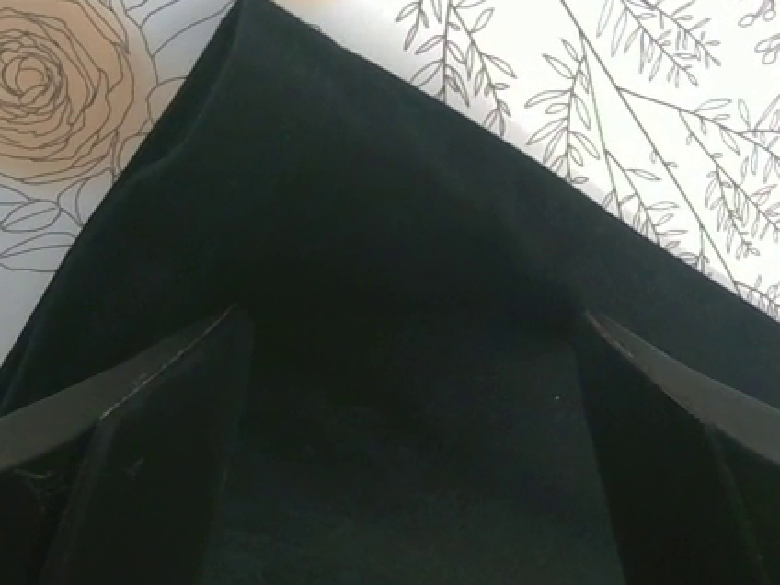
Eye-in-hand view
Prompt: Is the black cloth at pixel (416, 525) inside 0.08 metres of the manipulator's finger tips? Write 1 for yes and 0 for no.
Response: 1

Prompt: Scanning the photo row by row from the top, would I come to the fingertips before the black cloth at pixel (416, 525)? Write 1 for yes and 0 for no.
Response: 1

